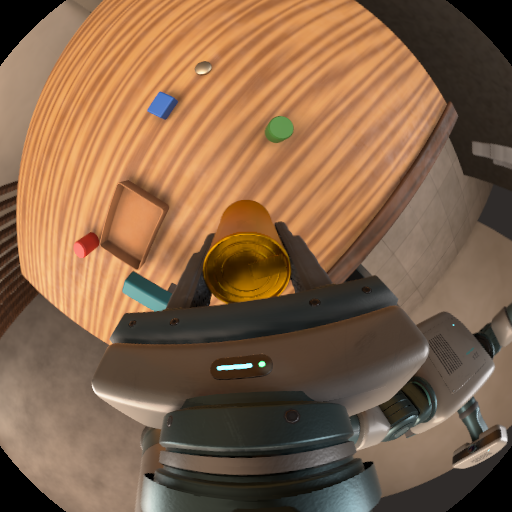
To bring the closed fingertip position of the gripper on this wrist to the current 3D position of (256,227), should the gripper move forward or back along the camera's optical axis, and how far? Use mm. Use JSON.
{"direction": "back", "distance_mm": 77}

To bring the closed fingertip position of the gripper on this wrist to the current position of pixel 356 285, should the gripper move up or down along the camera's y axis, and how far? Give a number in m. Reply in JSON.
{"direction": "down", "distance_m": 0.033}

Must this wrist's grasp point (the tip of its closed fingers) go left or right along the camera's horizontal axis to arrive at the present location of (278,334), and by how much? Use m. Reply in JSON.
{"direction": "right", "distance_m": 0.018}

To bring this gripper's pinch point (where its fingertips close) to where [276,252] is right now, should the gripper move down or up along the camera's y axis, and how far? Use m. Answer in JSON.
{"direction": "down", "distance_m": 0.018}

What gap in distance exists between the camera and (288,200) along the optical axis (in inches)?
19.26

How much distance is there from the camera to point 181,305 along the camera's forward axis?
9.9 centimetres

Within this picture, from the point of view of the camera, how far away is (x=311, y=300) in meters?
0.073

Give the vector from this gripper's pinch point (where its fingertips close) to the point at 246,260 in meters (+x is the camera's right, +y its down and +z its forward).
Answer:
(0.003, 0.023, -0.077)

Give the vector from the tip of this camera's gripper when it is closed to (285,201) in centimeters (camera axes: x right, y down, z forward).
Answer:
(8.8, -12.4, 28.3)

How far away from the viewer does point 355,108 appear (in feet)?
1.206

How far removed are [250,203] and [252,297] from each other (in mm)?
104

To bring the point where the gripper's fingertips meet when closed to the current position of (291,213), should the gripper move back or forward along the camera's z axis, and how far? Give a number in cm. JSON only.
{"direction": "forward", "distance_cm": 29.9}

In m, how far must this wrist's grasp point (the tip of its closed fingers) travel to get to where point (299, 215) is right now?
0.342

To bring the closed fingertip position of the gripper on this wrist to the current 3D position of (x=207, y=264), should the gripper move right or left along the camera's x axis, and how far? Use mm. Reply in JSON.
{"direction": "left", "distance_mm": 24}

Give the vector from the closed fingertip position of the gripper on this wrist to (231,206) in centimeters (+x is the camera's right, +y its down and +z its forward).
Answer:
(-1.7, -3.4, -0.3)

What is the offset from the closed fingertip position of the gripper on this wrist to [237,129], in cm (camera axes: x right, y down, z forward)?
(-3.5, -28.8, 19.0)

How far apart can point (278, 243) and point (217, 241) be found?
39mm

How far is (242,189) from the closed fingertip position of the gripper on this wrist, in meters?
0.303

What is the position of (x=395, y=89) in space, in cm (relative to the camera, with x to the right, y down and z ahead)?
(43.5, -51.9, 31.9)
